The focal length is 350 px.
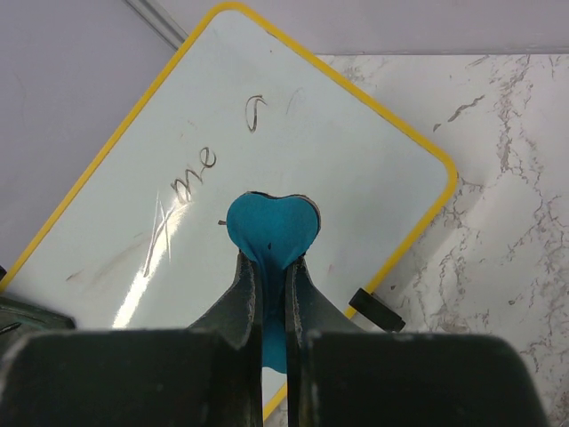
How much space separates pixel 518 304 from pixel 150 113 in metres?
0.273

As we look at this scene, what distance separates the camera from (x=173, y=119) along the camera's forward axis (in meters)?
0.254

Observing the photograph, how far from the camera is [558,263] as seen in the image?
0.195 m

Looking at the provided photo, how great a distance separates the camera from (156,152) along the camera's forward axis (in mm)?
256

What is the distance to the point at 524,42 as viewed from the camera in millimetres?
262

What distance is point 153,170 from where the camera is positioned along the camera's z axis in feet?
0.843

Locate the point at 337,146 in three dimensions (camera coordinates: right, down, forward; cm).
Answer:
(3.5, -4.4, 22.2)

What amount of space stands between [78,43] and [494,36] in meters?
0.565

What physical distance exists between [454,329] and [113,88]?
613mm

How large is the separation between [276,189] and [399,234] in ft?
0.275

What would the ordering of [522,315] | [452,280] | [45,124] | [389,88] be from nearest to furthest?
[522,315] → [452,280] → [389,88] → [45,124]

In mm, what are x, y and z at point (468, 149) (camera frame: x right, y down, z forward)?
(139, -49, 259)

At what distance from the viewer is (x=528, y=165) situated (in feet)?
0.748

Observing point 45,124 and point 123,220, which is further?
point 45,124

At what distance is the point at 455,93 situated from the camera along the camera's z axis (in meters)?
0.287

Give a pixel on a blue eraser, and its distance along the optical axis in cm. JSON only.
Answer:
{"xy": [271, 227], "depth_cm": 12.9}

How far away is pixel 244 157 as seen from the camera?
0.789 ft

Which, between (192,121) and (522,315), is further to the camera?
(192,121)
